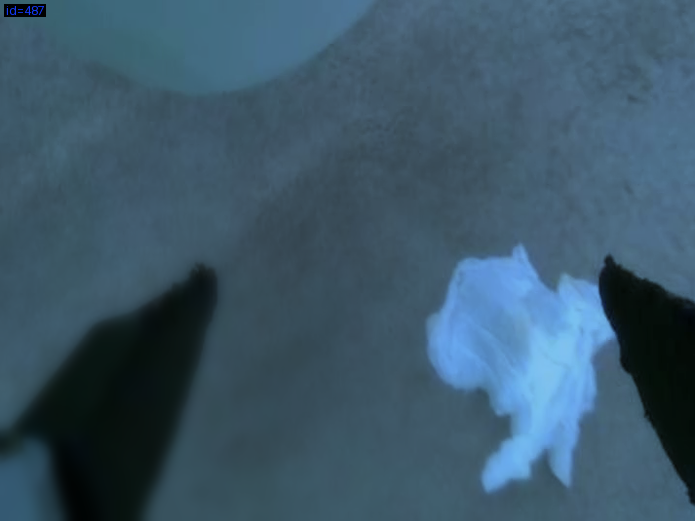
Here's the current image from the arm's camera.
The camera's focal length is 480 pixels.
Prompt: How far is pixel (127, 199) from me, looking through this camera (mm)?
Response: About 337 mm from the camera.

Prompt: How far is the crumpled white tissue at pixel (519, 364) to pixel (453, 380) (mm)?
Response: Roughly 37 mm.

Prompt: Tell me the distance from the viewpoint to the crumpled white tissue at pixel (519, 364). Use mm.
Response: Roughly 256 mm.

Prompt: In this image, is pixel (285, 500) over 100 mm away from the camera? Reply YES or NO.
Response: YES

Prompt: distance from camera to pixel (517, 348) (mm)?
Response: Estimated at 258 mm.

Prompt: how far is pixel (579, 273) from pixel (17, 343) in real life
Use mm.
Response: roughly 355 mm

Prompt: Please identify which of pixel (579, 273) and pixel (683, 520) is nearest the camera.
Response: Pretty sure it's pixel (683, 520).

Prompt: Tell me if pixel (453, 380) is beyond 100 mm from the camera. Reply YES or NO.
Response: YES

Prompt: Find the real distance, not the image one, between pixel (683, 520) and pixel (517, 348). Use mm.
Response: 106 mm or so.

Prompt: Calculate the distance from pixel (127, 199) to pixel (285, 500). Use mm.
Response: The distance is about 191 mm.

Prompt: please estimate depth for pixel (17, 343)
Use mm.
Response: The camera is 313 mm from pixel (17, 343).

